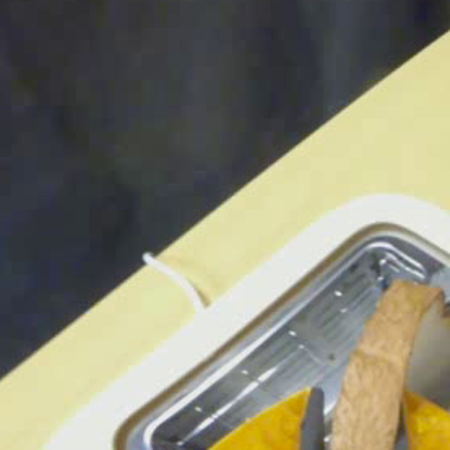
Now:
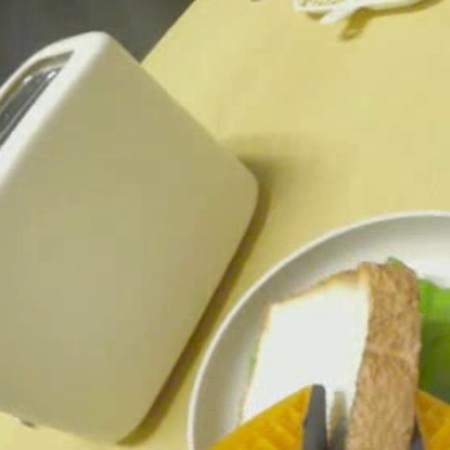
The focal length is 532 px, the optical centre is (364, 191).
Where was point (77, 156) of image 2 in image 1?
out of view
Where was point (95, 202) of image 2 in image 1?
out of view
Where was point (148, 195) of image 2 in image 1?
out of view
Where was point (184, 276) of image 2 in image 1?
out of view
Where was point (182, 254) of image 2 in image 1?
out of view
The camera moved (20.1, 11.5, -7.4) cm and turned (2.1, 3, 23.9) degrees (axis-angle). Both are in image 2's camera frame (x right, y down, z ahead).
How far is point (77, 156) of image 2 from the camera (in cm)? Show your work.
Same point in image 1: out of view, so can't triangulate
Depth by eye ≈ 22.0 cm
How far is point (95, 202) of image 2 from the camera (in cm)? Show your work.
Same point in image 1: out of view, so can't triangulate
Depth by eye ≈ 23.2 cm
